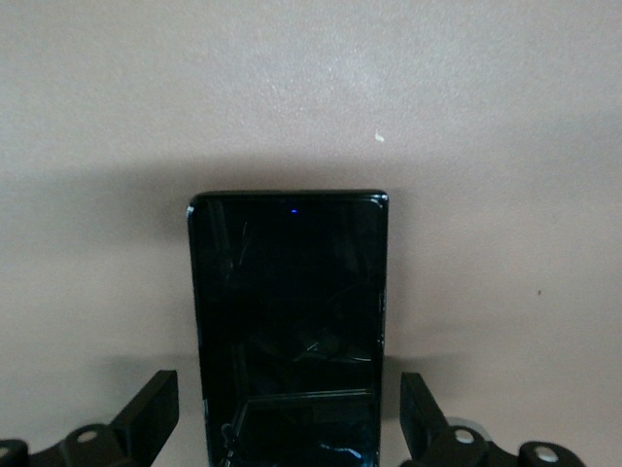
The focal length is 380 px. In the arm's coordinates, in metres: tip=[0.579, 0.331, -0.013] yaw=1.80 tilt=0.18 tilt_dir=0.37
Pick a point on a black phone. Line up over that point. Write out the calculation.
Black phone: at (290, 263)
Going straight down, the gripper lands at: (290, 380)
Error right in the image ≈ 0.003 m
Error up in the image ≈ 0.060 m
Image right, in the arm's axes = (cos(yaw), sin(yaw)) = (cos(1.80), sin(1.80)) = (-0.227, 0.974)
Image up, in the arm's axes = (-sin(yaw), cos(yaw)) = (-0.974, -0.227)
Move = error right × image right + error up × image up = 0.003 × (-0.227, 0.974) + 0.060 × (-0.974, -0.227) = (-0.059, -0.011) m
New position = tip + move = (0.579, 0.331) + (-0.059, -0.011) = (0.520, 0.320) m
Distance to move = √((-0.059)² + (-0.011)²) = 0.060 m
Lined up to begin with (within 0.02 m)? 0.060 ≥ 0.02, so no
